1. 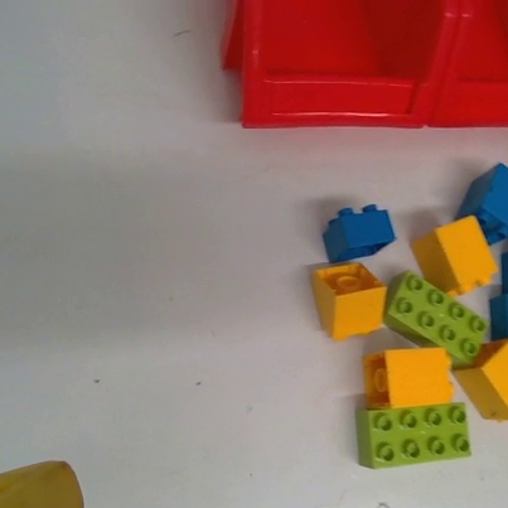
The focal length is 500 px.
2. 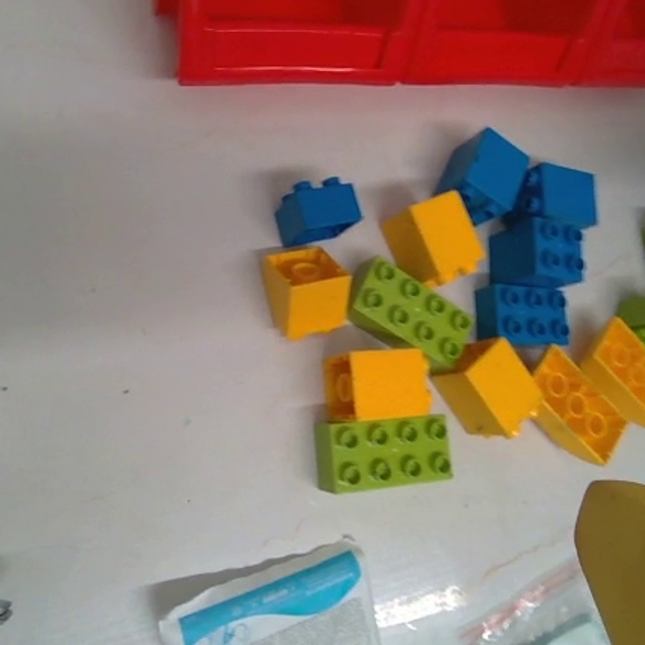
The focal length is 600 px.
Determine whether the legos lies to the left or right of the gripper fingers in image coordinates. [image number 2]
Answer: Right.
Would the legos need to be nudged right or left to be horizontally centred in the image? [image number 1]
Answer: Left.
